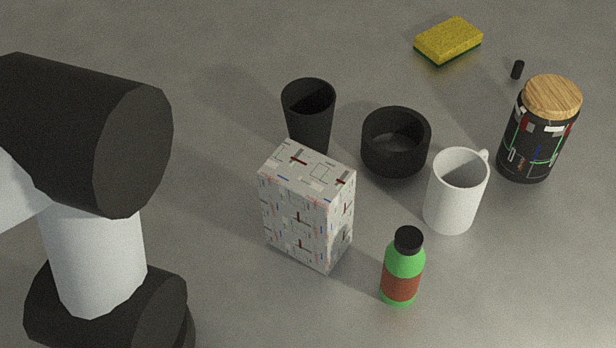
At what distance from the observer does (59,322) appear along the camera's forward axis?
1.760 ft

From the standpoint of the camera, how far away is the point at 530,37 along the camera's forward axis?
96.9cm

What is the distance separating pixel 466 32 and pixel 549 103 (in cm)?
30.2

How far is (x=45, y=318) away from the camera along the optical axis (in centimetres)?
54.1

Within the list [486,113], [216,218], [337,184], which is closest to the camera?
[337,184]

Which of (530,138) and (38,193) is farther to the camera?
(530,138)

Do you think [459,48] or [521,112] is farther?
[459,48]

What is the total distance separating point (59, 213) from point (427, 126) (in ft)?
1.64

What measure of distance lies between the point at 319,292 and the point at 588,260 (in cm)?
33.5

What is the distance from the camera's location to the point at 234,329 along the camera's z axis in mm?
665

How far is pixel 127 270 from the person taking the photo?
515 millimetres

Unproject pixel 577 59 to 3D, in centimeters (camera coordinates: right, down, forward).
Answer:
(43.9, -18.7, 93.3)

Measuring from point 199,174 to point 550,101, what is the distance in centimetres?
46.6

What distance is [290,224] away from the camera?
2.167 ft

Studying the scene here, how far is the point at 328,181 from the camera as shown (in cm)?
60.9

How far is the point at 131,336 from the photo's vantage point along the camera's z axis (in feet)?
1.70

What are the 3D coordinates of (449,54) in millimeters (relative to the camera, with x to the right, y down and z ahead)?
(226, -192, 917)
